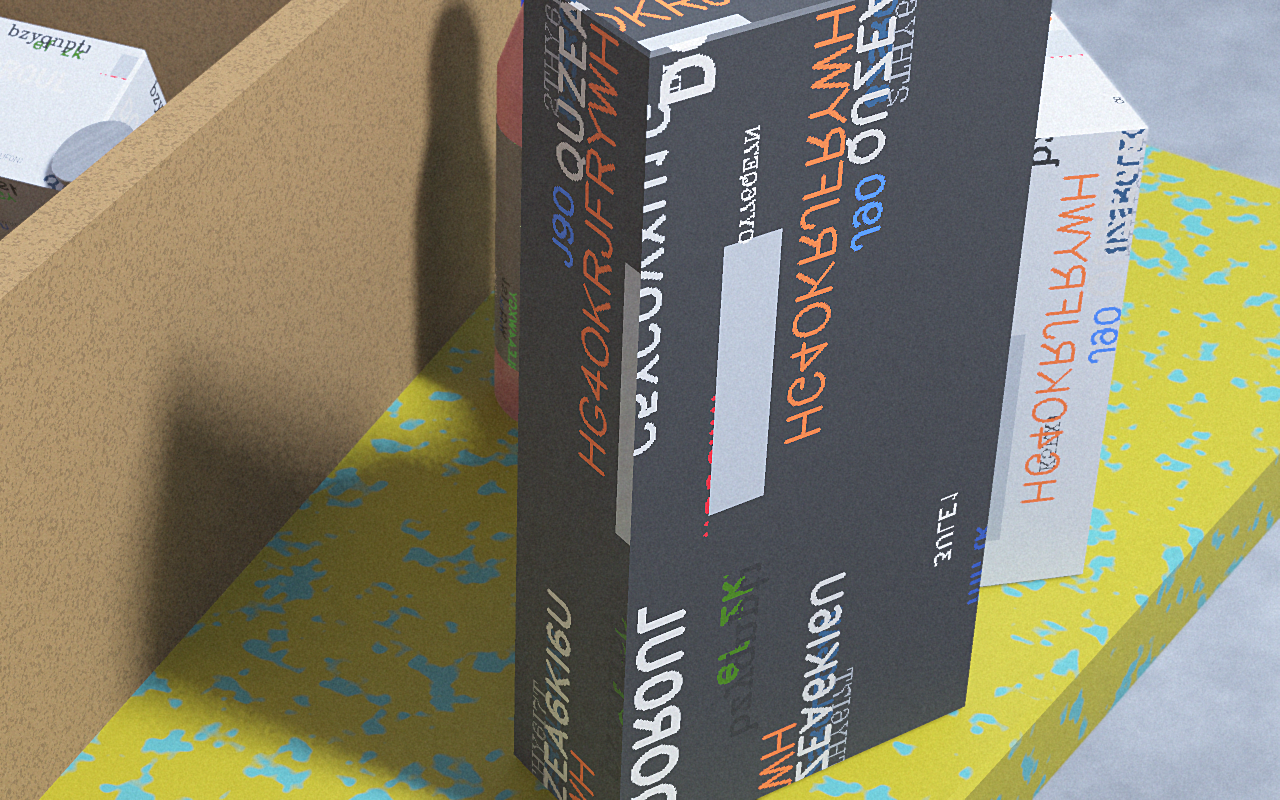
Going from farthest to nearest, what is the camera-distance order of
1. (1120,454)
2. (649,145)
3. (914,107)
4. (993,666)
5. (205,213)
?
(1120,454), (993,666), (205,213), (914,107), (649,145)

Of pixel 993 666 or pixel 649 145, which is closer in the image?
pixel 649 145

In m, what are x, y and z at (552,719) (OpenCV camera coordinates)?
(-0.018, 0.066, 0.598)

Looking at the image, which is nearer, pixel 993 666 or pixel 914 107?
pixel 914 107

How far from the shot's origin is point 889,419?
1.886 feet

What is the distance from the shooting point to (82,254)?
565 mm

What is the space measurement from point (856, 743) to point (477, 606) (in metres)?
0.098

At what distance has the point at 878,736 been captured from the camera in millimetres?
624

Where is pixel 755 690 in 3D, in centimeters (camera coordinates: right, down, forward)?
(2.4, 6.0, 59.1)

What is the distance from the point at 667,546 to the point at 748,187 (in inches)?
2.99

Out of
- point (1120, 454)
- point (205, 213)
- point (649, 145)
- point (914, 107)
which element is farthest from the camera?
point (1120, 454)

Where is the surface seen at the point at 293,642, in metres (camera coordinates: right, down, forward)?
(-0.078, 0.055, 0.650)

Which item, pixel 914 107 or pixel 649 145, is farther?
pixel 914 107

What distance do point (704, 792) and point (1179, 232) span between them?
292mm

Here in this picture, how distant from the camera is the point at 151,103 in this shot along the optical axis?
0.705 meters

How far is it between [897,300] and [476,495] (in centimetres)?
17.2

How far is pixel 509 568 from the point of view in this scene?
0.676 m

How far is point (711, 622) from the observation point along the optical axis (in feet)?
1.879

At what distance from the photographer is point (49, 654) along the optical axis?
592 millimetres

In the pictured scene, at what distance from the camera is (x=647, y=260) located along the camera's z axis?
0.514 metres

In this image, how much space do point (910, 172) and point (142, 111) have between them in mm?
235

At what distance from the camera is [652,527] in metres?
0.549

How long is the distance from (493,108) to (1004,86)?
22.9cm
